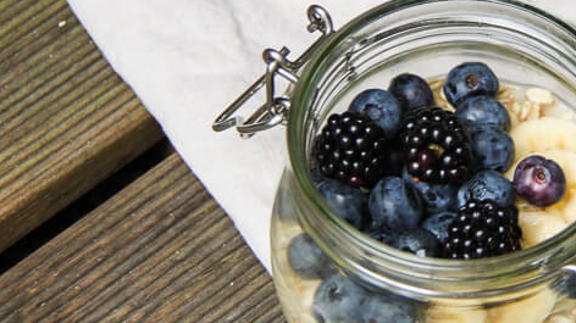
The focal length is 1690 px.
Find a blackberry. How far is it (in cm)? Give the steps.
Location: (436, 146)
Endpoints: (413, 111), (460, 183)
Size in pixels = √((460 − 413)² + (183 − 111)²) = 86 px
True size ≈ 2.5 cm
Distance from the camera = focal length × true size ÷ size in pixels = 1690 × 2.5 ÷ 86 = 49.1 cm
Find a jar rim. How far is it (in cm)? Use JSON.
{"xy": [459, 269], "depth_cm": 44.7}
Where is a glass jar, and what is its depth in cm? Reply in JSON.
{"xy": [448, 300], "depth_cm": 46.0}
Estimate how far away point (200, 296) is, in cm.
56.0
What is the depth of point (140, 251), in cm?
56.5
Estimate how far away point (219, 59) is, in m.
0.59
